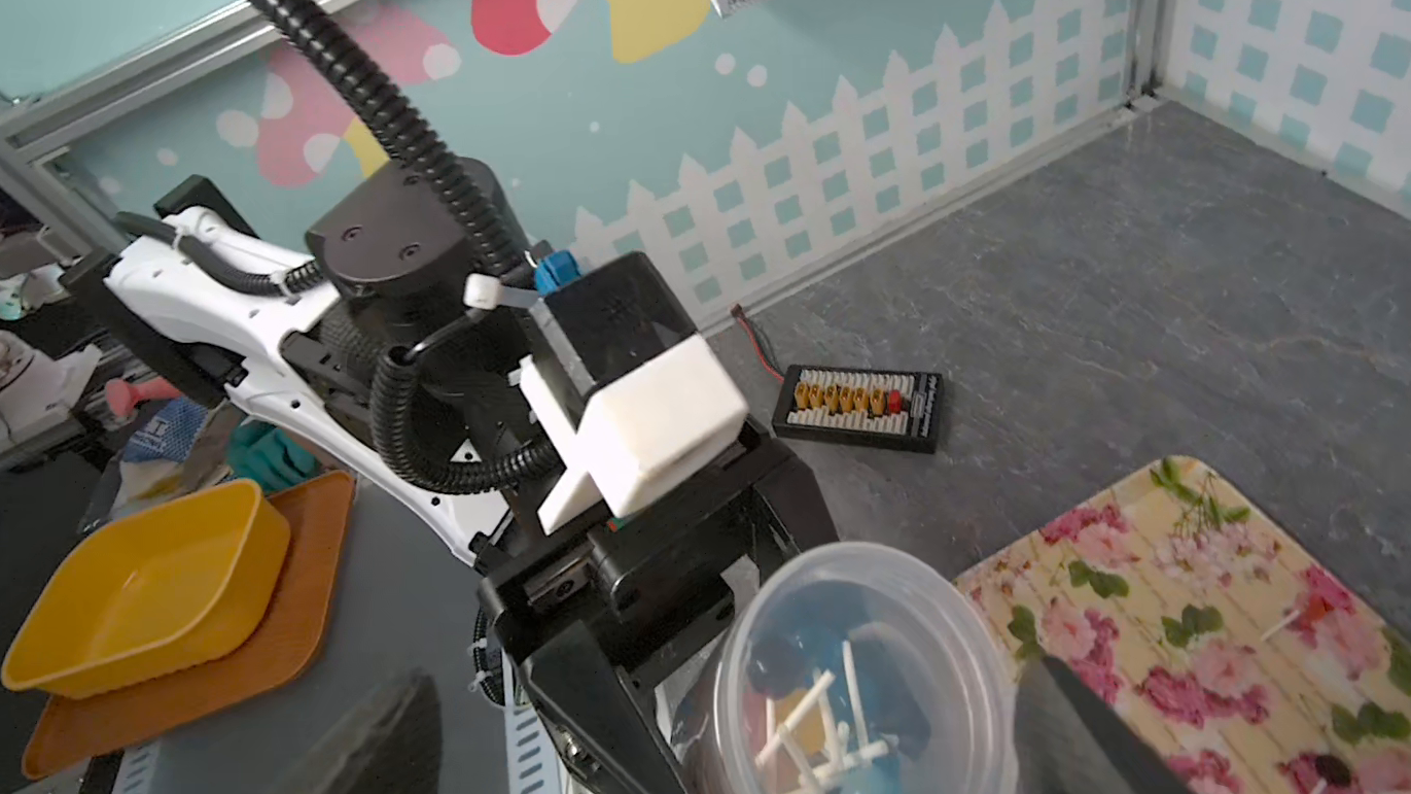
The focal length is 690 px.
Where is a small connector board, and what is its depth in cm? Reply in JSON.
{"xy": [834, 405], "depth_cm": 62.0}
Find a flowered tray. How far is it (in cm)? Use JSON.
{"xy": [1280, 696], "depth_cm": 40.1}
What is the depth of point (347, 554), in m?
0.70
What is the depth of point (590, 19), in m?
0.62
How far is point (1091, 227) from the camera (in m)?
0.69
